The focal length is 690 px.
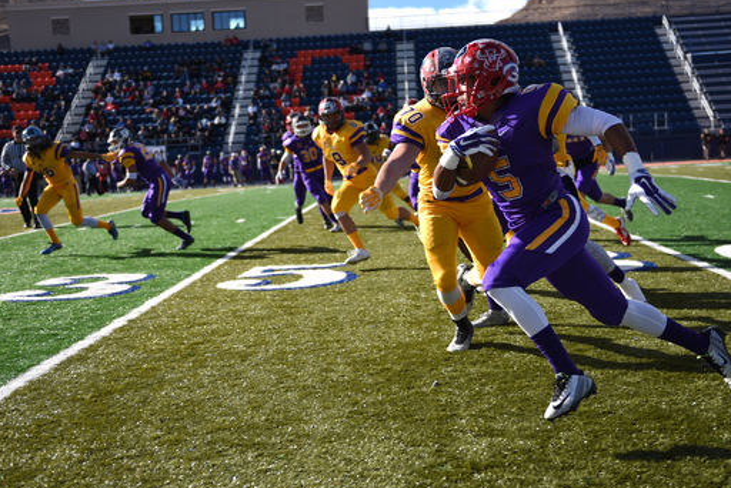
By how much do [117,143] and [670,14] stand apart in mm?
39836

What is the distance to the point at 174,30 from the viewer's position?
4571 cm

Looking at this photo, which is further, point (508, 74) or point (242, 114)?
point (242, 114)

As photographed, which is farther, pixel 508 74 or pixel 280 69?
pixel 280 69

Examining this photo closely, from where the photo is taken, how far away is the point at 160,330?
5102mm

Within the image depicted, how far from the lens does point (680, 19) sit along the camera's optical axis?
40863mm

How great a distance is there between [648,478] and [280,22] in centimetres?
4552

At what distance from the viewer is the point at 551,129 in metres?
3.14

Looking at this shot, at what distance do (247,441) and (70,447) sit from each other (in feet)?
2.57

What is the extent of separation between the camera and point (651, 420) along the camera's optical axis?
2.98 meters

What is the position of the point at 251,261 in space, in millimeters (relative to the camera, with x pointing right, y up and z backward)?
(-1390, -218, -8424)

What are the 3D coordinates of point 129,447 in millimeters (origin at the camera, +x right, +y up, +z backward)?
(-1033, -890, -3019)

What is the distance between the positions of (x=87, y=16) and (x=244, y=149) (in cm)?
1997

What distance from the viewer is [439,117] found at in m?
4.39

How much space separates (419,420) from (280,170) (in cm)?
1172

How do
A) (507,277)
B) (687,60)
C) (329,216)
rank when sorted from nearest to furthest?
(507,277)
(329,216)
(687,60)

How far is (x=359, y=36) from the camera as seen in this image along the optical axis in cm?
4235

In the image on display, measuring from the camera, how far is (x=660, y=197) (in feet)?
9.81

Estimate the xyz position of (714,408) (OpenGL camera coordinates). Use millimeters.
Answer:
(1576, -745, -3070)

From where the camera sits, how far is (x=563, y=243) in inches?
124

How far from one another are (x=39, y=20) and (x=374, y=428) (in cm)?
5083

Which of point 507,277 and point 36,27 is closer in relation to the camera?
point 507,277

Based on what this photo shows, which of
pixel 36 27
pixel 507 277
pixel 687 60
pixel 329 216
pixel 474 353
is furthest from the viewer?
pixel 36 27
